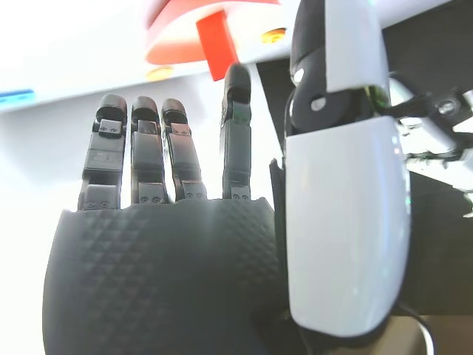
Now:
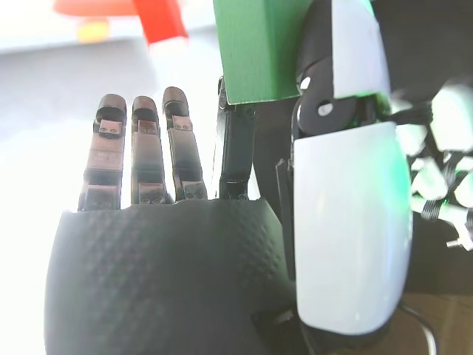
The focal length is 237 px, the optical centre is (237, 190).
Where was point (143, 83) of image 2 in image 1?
[191, 115]
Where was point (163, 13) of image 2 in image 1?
[223, 55]
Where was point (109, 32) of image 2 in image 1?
[168, 74]
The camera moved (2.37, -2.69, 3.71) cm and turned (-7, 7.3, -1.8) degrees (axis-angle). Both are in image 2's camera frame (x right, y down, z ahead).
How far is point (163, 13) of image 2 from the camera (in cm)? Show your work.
Match in image 1: (223, 55)
Lens distortion: too large to triangulate
Estimated depth ≈ 20.4 cm
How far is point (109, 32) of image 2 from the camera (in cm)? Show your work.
Match in image 1: (168, 74)
Lens distortion: too large to triangulate
Estimated depth ≈ 33.9 cm
